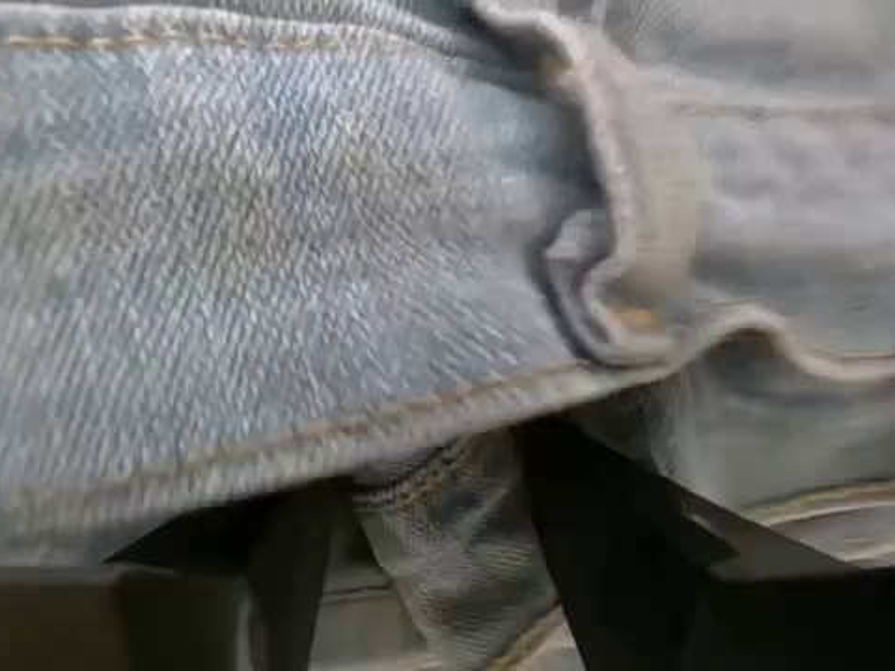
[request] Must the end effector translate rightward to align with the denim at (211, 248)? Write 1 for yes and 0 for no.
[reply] 0
